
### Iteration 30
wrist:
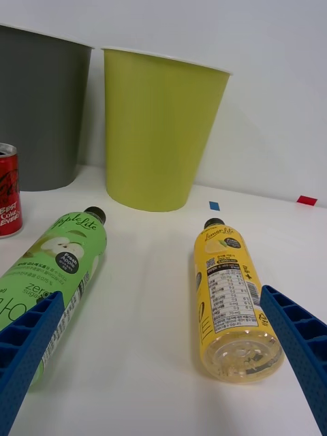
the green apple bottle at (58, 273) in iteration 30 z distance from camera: 0.21 meters
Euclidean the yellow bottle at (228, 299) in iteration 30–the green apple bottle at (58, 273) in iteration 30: 0.14 meters

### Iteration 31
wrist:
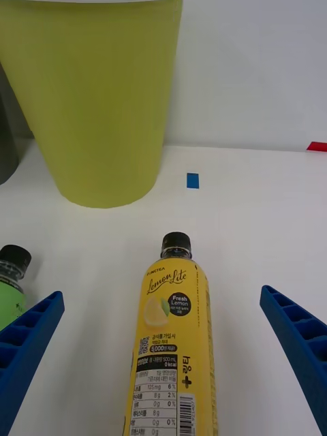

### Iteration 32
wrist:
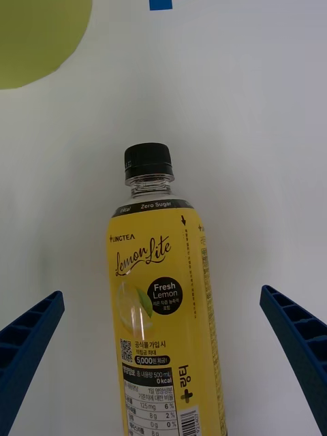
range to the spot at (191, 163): 0.21 meters
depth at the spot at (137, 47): 0.22 meters
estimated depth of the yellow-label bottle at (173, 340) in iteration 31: 0.19 meters

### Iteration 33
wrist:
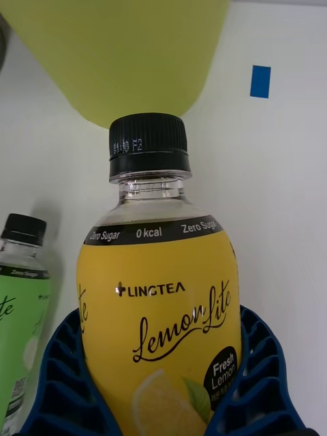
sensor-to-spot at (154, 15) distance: 0.14 meters
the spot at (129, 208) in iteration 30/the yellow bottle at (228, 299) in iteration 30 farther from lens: The spot at (129, 208) in iteration 30
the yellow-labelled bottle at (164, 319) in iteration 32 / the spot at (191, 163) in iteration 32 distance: 0.12 meters
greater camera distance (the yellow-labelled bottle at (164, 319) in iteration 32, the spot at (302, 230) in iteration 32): The spot at (302, 230) in iteration 32
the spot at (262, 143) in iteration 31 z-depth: 0.48 meters
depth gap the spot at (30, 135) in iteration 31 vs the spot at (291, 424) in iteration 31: 0.26 meters
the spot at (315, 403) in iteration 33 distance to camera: 0.21 meters
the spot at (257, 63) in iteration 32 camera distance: 0.22 meters
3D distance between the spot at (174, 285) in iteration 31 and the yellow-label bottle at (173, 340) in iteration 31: 0.04 meters
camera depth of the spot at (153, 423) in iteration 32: 0.14 meters
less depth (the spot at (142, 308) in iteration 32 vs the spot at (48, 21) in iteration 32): The spot at (142, 308) in iteration 32
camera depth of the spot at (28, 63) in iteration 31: 0.22 meters
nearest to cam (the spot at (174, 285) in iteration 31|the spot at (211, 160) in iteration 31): The spot at (174, 285) in iteration 31
